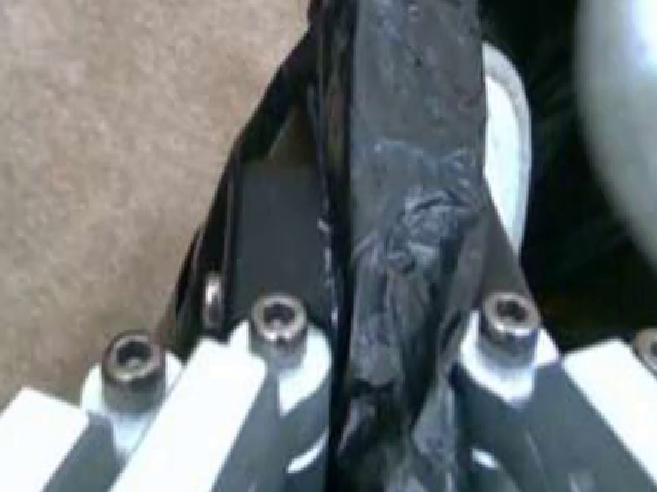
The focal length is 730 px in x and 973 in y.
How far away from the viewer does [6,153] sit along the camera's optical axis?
438mm

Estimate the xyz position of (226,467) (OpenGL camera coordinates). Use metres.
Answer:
(-0.011, -0.017, -0.076)

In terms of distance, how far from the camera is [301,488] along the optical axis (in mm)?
94

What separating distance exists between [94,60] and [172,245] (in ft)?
0.383

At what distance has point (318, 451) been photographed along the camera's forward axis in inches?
3.70

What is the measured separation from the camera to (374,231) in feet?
0.336

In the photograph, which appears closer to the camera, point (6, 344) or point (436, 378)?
point (436, 378)

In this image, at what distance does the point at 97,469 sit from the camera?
0.083 meters

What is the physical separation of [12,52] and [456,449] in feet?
1.476

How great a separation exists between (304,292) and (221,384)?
0.067 feet

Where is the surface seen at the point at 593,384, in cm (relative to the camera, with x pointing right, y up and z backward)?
(2.9, -1.1, -8.2)

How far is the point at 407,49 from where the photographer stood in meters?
0.115

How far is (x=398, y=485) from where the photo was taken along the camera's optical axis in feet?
0.303

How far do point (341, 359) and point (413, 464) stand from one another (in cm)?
1.4

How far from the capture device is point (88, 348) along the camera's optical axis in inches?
16.83

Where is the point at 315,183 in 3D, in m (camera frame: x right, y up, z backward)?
(-0.003, 0.008, -0.115)

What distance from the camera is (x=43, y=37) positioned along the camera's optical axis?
479 mm

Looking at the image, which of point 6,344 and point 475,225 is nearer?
point 475,225

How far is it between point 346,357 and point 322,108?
37mm

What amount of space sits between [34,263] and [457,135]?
373 millimetres
